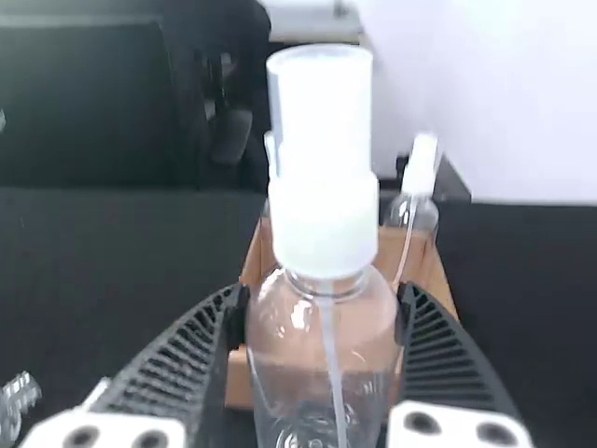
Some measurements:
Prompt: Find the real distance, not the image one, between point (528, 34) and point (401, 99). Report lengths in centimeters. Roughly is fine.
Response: 73 centimeters

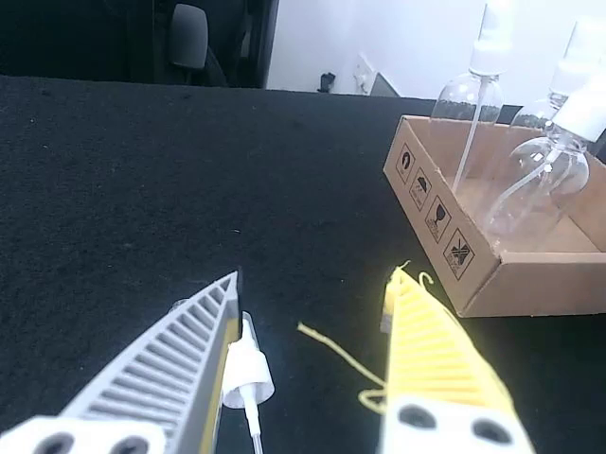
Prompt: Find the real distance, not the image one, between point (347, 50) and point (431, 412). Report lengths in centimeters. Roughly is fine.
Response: 177 centimeters

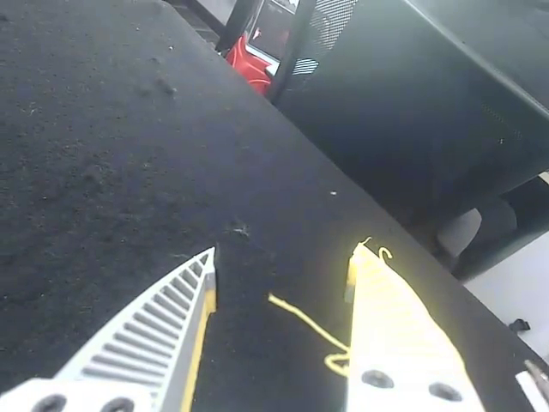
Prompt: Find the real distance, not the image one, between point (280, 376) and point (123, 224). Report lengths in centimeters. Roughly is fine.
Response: 14 centimeters

